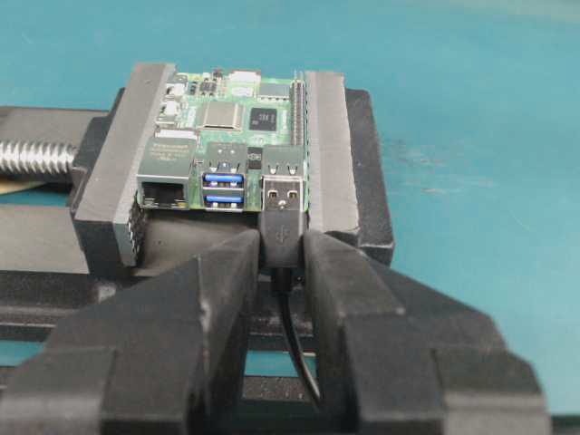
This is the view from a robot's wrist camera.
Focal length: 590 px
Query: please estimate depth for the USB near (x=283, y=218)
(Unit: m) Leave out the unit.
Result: 0.164
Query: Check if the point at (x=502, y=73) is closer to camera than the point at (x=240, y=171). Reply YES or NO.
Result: NO
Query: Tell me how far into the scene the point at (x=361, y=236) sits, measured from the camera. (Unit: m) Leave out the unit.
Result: 0.197
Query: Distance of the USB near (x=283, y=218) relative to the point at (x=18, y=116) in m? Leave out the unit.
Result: 0.168
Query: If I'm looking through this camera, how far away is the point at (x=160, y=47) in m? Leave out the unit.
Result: 0.390
